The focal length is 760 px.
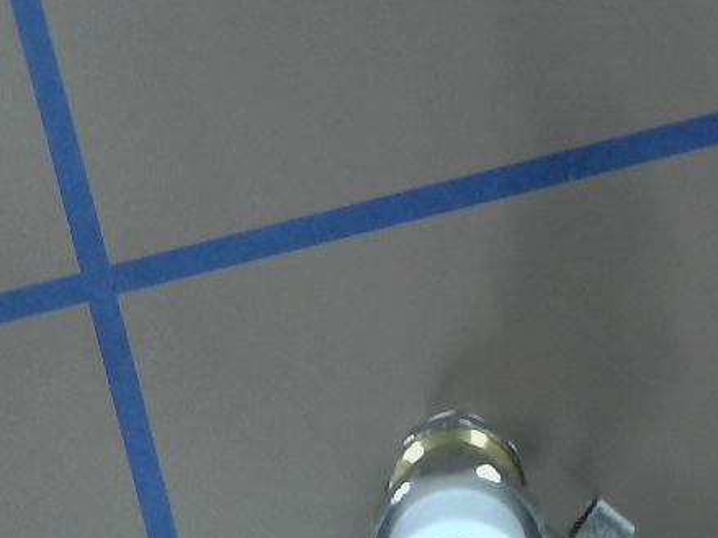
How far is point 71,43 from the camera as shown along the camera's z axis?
0.846 ft

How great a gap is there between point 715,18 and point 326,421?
181 mm

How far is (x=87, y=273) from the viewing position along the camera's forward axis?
262 millimetres

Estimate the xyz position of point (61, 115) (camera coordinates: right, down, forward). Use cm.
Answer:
(-9.8, -5.1, 26.0)

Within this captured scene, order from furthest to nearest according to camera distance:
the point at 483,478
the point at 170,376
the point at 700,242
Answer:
1. the point at 170,376
2. the point at 700,242
3. the point at 483,478

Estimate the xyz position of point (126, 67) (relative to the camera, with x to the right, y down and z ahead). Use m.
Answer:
(-0.076, -0.066, 0.256)

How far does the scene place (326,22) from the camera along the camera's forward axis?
247 millimetres

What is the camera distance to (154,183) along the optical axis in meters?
0.257

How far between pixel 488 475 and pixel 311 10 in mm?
157

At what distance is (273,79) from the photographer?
250mm

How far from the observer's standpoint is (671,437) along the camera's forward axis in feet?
0.794

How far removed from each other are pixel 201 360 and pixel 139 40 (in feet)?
0.353

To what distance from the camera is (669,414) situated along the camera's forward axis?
0.793 feet

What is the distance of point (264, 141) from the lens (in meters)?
0.252

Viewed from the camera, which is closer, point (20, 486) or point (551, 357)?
point (551, 357)

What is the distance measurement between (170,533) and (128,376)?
5.5cm

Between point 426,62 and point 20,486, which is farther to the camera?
point 20,486

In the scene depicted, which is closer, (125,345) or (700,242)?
(700,242)

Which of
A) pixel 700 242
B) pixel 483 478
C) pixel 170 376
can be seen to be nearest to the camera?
pixel 483 478

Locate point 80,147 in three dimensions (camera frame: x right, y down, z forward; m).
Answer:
(-0.092, -0.040, 0.259)

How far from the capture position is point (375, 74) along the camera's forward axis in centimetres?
24.6

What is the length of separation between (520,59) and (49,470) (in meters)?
0.209

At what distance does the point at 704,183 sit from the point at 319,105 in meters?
0.127
